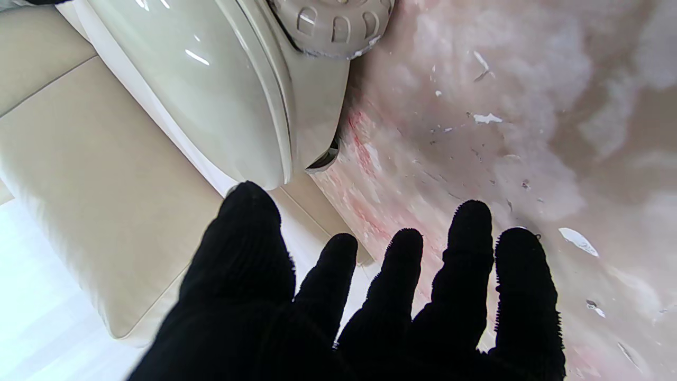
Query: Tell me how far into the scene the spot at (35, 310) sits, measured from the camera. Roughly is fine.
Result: 0.41 metres
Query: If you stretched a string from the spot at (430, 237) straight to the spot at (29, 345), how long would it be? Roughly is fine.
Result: 0.56 metres
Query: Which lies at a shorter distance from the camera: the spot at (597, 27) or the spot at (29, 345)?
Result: the spot at (597, 27)
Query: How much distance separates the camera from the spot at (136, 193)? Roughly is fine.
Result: 0.45 metres
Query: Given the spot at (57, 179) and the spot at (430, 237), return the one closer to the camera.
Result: the spot at (430, 237)
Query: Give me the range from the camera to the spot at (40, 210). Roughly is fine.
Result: 0.42 metres
